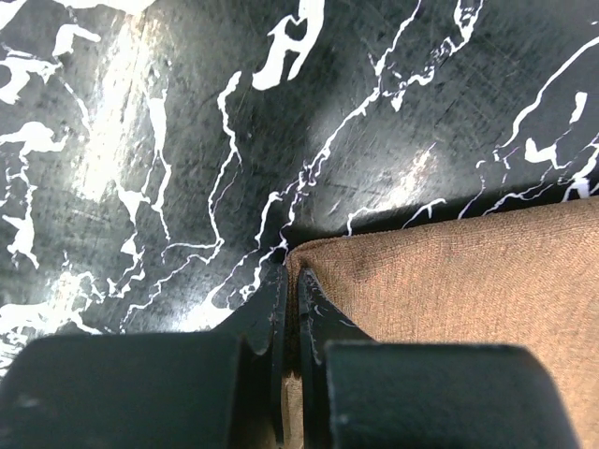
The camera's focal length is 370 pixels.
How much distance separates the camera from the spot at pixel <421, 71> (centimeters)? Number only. 12.4
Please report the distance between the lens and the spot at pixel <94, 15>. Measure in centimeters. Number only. 10.3
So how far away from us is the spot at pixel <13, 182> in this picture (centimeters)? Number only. 12.2
